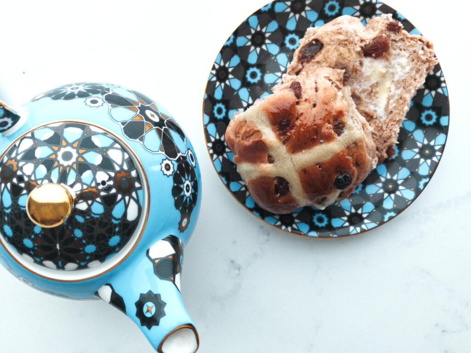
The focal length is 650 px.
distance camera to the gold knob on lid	13.1 inches
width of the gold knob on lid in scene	1.1 inches
